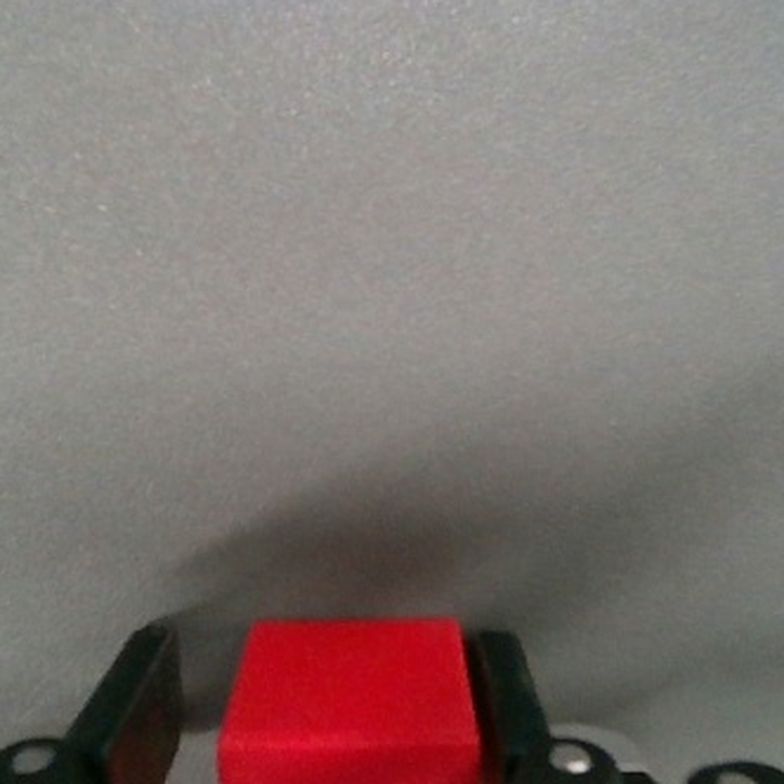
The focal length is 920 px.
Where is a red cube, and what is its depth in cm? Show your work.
Pixel: (350, 737)
Edge pixels: (220, 775), (478, 775)
Apparent span = 478 - 220 = 258 px
Real span ≈ 3.2 cm
Distance from the camera = focal length × real span / apparent span = 920 × 3.2 / 258 = 11.4 cm
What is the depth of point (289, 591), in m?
0.148
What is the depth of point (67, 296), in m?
0.140
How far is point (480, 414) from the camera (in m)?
0.144
